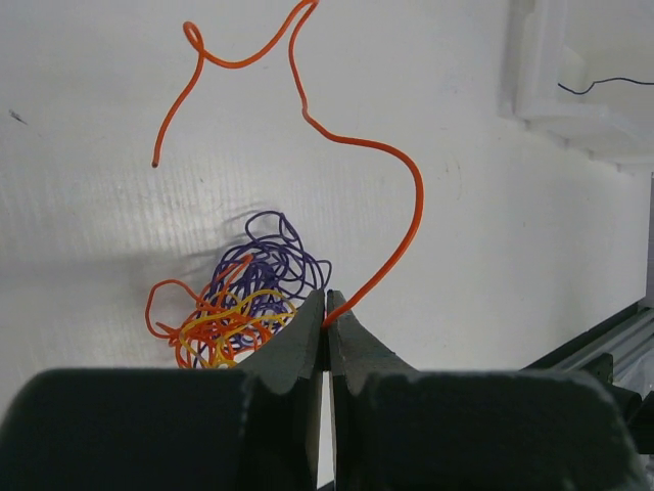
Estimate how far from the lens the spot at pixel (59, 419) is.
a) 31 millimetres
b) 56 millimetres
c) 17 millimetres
a)
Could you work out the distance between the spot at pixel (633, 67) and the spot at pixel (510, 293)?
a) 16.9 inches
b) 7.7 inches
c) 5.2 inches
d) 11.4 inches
d)
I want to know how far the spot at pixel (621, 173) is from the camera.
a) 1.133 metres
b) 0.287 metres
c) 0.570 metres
c)
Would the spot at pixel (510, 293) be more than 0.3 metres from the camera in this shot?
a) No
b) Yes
b)
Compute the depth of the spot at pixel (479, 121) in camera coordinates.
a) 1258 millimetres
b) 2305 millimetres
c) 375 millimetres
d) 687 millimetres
c)
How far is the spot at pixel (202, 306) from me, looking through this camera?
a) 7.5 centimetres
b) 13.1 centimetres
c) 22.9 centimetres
c)
